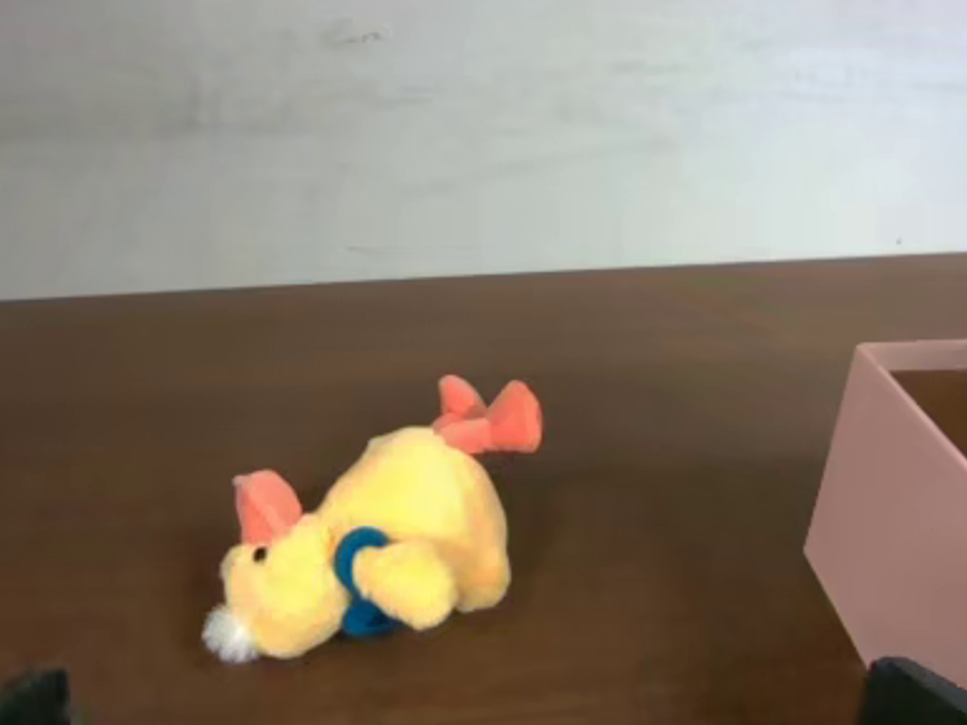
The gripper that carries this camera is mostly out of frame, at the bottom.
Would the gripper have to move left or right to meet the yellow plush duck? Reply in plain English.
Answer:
Going by the photo, left.
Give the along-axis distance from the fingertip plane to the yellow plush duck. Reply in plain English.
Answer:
That'd be 0.173 meters.
